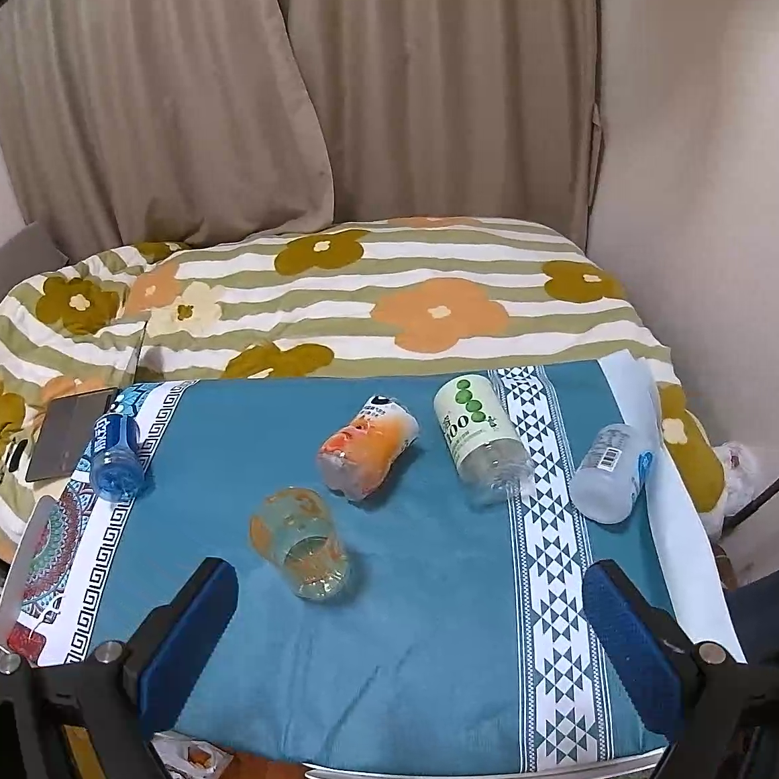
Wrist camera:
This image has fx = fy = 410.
In the image, the cup is, relative to the green-dotted white bottle at 492,463, on the left.
For the blue bottle at 116,475 to get to the green-dotted white bottle at 492,463, it must be dragged across the image to the right.
